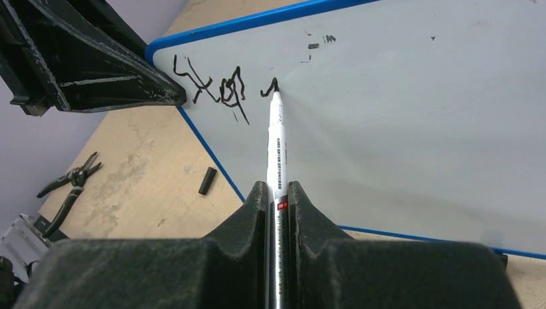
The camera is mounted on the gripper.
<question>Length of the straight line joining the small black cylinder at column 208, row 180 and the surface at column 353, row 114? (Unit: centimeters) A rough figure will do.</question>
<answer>~28 cm</answer>
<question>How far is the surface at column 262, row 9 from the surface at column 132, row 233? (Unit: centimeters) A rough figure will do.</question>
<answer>~48 cm</answer>
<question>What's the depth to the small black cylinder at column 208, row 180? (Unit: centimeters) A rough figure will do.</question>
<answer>~41 cm</answer>
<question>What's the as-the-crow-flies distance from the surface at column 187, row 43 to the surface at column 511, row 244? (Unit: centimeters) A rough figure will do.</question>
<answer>~27 cm</answer>
